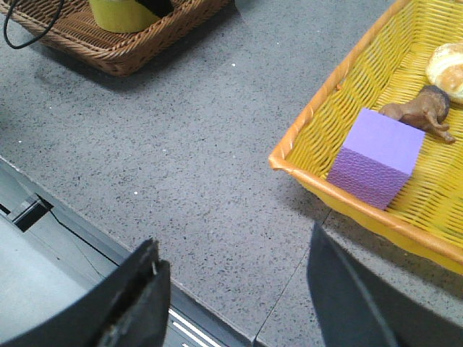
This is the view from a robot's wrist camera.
tool-frame planar fingertip move to the woven yellow basket at (381, 72): Right 186 mm, then up 21 mm
TCP to the woven yellow basket at (381, 72) along tool axis: 368 mm
the purple sponge block left or right of hand: Right
fingertips to the purple sponge block along approach axis: 187 mm
